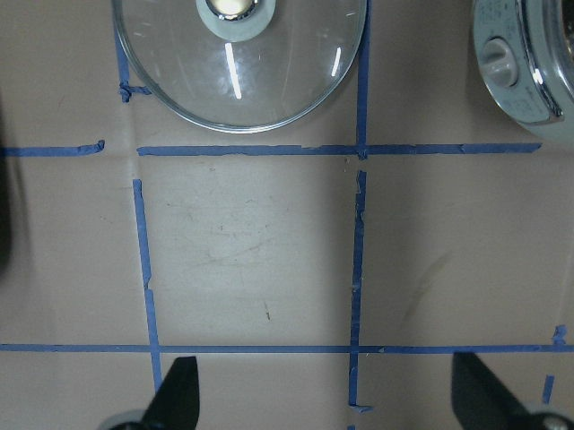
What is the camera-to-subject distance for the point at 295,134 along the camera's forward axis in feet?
1.409

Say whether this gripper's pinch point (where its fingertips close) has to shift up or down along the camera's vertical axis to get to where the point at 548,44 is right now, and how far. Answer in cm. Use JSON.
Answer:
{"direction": "up", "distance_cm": 17.2}

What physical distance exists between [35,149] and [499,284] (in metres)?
0.530

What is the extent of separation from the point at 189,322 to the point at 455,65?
40.3cm

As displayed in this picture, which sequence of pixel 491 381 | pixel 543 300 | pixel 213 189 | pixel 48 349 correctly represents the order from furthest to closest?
pixel 48 349 → pixel 543 300 → pixel 213 189 → pixel 491 381

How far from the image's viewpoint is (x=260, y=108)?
16.62 inches

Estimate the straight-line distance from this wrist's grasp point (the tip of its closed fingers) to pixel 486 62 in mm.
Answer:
291

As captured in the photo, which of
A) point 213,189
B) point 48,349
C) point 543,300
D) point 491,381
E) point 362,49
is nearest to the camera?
point 491,381

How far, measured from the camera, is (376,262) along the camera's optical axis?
1.532ft

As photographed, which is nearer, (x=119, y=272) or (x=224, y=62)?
(x=224, y=62)

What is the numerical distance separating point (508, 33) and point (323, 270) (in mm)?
286

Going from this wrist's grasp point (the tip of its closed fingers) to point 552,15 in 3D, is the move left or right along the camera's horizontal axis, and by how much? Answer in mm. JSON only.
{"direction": "right", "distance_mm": 161}

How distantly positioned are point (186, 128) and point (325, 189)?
15.9 cm

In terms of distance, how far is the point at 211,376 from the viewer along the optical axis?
51.3cm

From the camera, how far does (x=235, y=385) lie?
51.6 centimetres

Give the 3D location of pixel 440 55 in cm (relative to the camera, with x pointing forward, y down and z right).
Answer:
(40.5, -15.6, 14.6)

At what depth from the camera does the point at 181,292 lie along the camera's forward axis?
0.482m

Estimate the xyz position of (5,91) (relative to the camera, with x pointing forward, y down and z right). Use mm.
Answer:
(423, -126, -292)

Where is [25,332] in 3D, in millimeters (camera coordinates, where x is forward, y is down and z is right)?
(501, 144, -322)

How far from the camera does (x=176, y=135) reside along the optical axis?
1.417 feet

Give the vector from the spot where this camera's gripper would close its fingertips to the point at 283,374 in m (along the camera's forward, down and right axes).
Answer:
(0.349, 0.138, -0.021)

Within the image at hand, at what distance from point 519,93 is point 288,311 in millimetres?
321

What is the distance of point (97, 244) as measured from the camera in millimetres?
467

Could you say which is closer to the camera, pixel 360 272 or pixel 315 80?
pixel 315 80

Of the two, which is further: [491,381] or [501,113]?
[501,113]

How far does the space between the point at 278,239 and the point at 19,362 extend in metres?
0.363

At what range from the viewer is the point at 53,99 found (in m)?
0.424
